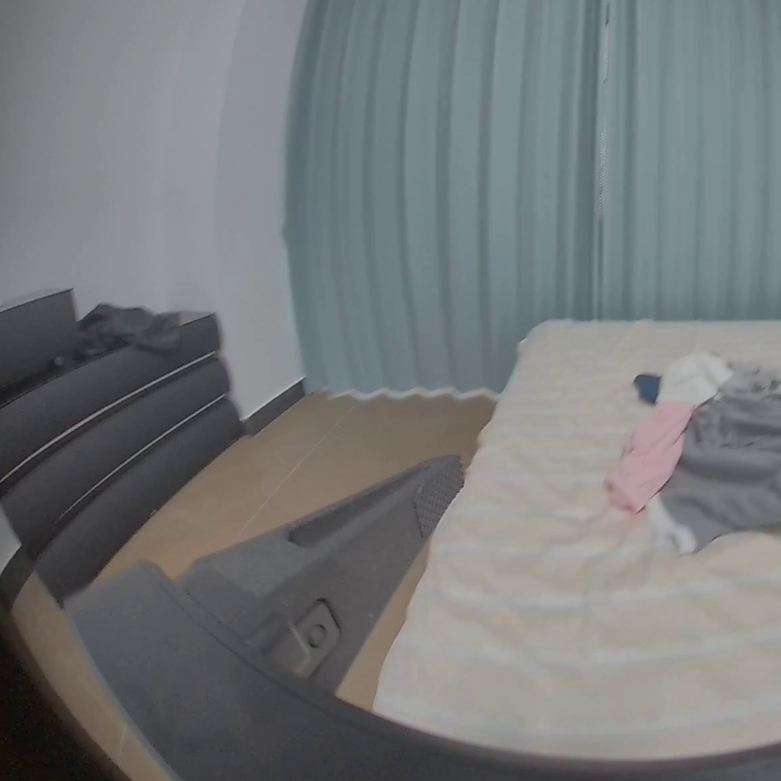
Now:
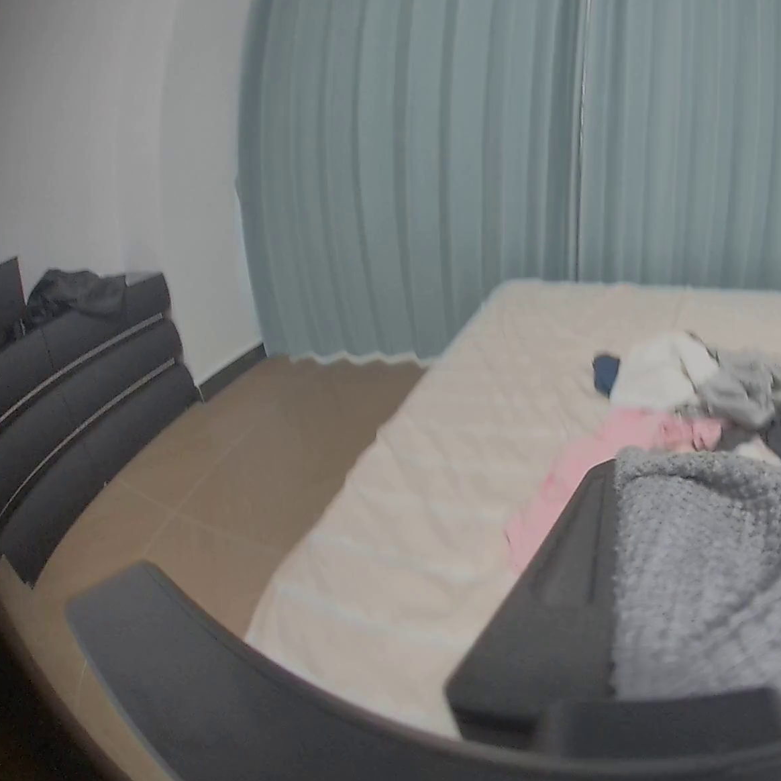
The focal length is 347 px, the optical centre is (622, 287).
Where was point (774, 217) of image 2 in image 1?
[768, 254]
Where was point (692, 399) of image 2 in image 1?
[716, 396]
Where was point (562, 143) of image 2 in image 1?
[585, 201]
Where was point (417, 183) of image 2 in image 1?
[457, 236]
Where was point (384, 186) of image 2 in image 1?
[427, 239]
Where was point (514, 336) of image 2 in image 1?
[566, 365]
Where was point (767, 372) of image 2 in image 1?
[767, 376]
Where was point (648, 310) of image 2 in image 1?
[668, 341]
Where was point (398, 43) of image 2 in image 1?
[437, 112]
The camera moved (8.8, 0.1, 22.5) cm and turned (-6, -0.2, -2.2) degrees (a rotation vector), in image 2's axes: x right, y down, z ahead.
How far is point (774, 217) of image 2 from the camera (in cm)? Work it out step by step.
Same point in image 1: (768, 254)
Lens distortion: too large to triangulate
Depth ~ 155.9 cm
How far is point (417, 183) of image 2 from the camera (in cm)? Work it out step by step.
Same point in image 1: (457, 236)
Lens distortion: too large to triangulate
Depth ~ 125.0 cm
